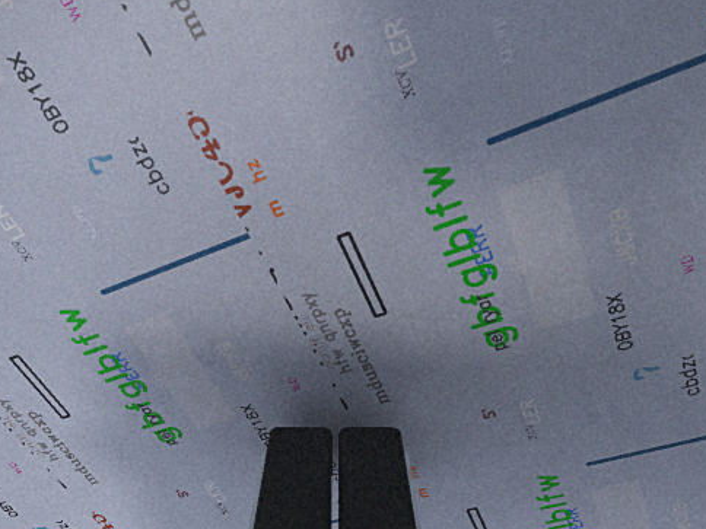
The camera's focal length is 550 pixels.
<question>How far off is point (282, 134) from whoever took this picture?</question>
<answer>Roughly 73 mm.</answer>
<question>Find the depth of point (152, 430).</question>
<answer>Roughly 99 mm.</answer>
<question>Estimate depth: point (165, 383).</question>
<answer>Roughly 94 mm.</answer>
